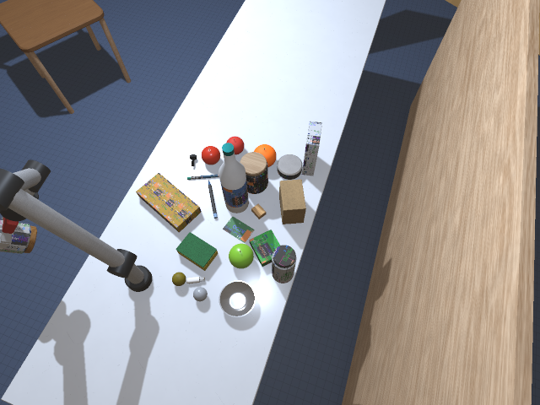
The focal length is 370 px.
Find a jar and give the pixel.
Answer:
(256, 172)

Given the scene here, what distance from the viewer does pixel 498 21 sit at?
97.6 centimetres

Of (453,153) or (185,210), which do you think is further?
(185,210)

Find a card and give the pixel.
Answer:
[238, 229]

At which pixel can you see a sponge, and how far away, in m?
(197,251), 1.093 m

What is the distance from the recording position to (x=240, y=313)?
1.031 metres

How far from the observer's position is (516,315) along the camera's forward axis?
48.8cm

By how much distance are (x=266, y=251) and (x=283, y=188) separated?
19.6 cm

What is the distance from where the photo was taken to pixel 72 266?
1.731 metres

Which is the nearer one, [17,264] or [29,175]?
[29,175]

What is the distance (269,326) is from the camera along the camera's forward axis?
1.028 m

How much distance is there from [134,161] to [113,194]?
21.7 centimetres

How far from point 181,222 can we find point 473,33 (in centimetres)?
111.5

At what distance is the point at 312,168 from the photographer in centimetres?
121.5

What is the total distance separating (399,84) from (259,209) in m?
1.562

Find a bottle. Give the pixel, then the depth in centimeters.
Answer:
[233, 180], 102.2 centimeters

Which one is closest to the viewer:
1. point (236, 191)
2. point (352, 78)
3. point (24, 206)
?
point (24, 206)

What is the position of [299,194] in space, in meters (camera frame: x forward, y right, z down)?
(1.109, 0.087, -0.024)

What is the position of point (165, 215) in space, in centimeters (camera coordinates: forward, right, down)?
(114.6, -32.2, 4.0)

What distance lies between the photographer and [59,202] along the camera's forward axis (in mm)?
1888

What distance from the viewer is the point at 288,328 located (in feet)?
5.250
